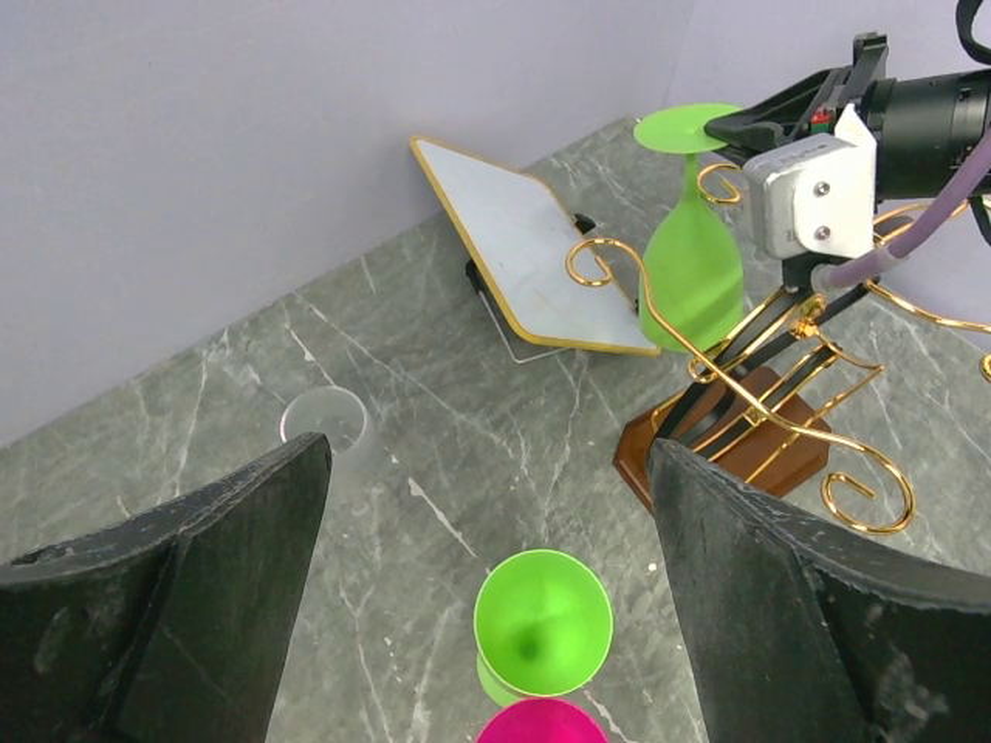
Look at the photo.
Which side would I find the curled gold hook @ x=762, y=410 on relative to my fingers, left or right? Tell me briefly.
From what I can see, right.
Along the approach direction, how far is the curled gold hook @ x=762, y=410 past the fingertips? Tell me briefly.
0.12 m or so.
